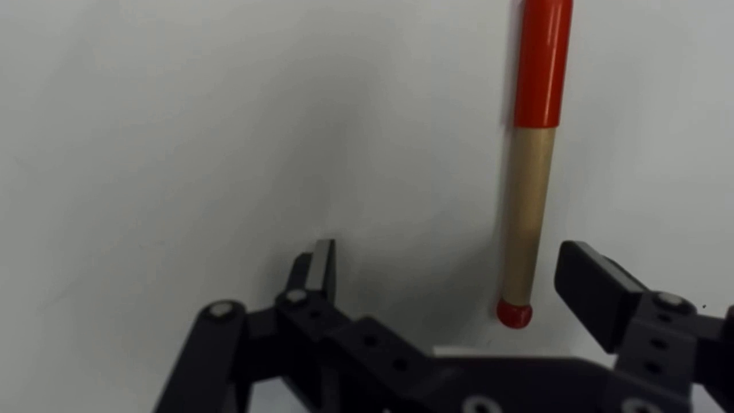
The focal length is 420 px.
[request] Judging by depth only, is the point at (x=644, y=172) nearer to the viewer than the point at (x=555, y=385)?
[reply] Nope.
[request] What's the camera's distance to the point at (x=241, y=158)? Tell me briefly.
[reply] Close to 14.8 cm.
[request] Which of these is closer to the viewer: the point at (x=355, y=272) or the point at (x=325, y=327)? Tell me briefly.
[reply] Pretty sure it's the point at (x=325, y=327).
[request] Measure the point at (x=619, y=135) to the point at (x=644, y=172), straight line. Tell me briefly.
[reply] Around 2.2 cm, point to point.
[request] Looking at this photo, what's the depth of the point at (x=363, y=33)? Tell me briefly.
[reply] 14.5 cm or so.
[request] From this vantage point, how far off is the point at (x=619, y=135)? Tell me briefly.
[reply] About 17.5 cm.
